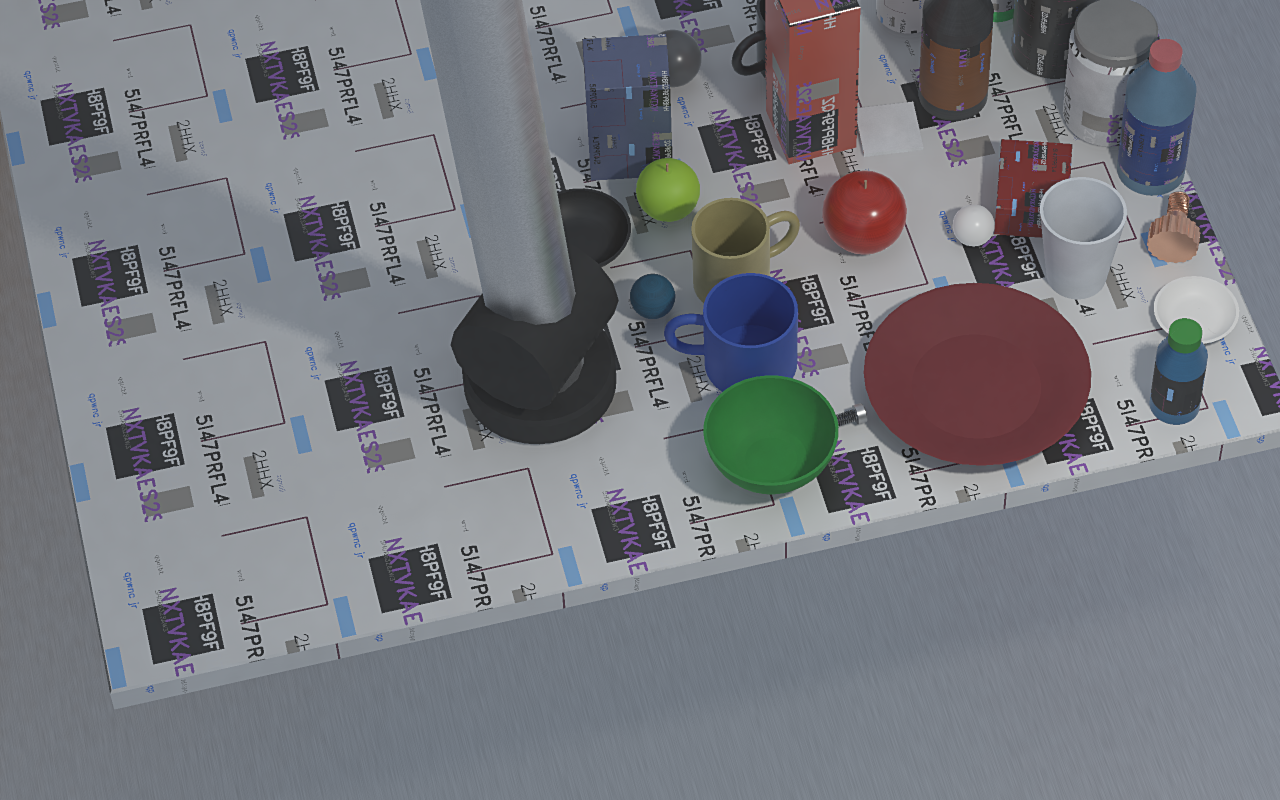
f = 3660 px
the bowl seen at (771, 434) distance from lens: 3.4 m.
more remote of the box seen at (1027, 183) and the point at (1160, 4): The point at (1160, 4).
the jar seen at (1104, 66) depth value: 3.5 m.
